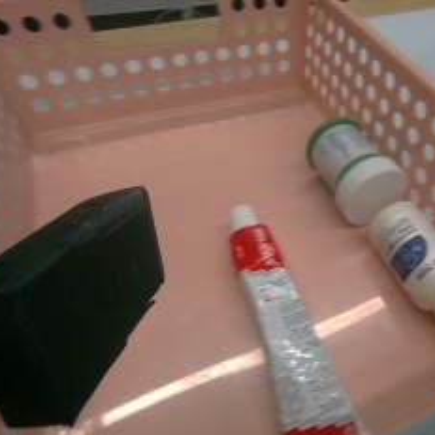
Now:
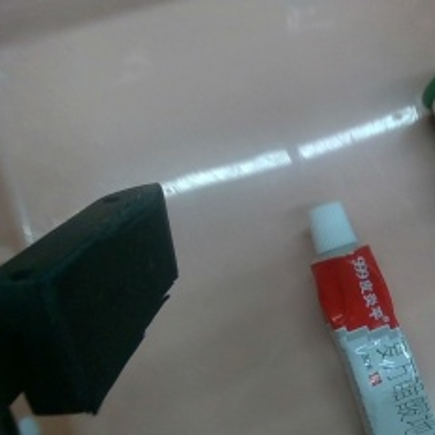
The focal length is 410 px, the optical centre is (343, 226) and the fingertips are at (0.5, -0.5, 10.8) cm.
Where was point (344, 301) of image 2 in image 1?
[248, 254]
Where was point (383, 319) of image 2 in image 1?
[275, 264]
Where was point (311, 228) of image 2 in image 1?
[230, 220]
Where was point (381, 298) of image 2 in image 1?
[274, 253]
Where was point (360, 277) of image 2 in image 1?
[259, 240]
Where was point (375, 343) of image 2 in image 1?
[268, 278]
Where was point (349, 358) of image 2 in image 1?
[249, 288]
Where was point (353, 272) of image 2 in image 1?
[254, 236]
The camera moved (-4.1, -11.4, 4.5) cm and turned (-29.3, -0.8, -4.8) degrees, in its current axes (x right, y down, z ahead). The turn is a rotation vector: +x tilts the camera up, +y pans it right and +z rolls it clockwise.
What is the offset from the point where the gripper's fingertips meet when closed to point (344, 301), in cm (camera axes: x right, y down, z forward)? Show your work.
In image 1: (248, 254)
Lens distortion: small
Without the rotation = (248, 254) rotated by (29.3, 0.8, 4.8) degrees = (251, 23)
Disparity in y = 23 - 301 = -278 px
Pixels from centre = 23 - 226 = -203 px
Depth = (focal length · move down - pixels from centre · move ahead) / disparity = (410 · (-11.4) - (-203) · 4.5) / (-278) = (-4674 - (-913.5)) / (-278) = -3760.5 / (-278) = 13.5 cm
Right of the camera = (x - centre x) · depth / focal length = (344 - 343) · 13.5 / 410 = 0.0 cm
Down from the camera = (y - centre y) · depth / focal length = (301 - 226) · 13.5 / 410 = 2.5 cm
Offset = (right, down, depth) - fingertips = (0.0, 2.5, 13.5) - (0.5, -0.5, 10.8) = (-0.5, 3.0, 2.7) cm
Would closing now pinch that exact spot? no
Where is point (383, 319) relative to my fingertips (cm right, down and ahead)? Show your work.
In image 1: (275, 264)
Lens distortion: small
Without the rotation = (275, 264) rotated by (29.3, 0.8, 4.8) degrees = (281, 37)
Disparity in y = 37 - 319 = -282 px
Pixels from centre = 37 - 226 = -189 px
Depth = (focal length · move down - pixels from centre · move ahead) / disparity = (410 · (-11.4) - (-189) · 4.5) / (-282) = (-4674 - (-850.5)) / (-282) = -3823.5 / (-282) = 13.6 cm
Right of the camera = (x - centre x) · depth / focal length = (383 - 343) · 13.6 / 410 = 1.3 cm
Down from the camera = (y - centre y) · depth / focal length = (319 - 226) · 13.6 / 410 = 3.1 cm
Offset = (right, down, depth) - fingertips = (1.3, 3.1, 13.6) - (0.5, -0.5, 10.8) = (0.8, 3.6, 2.8) cm
Would closing now pinch that exact spot? no
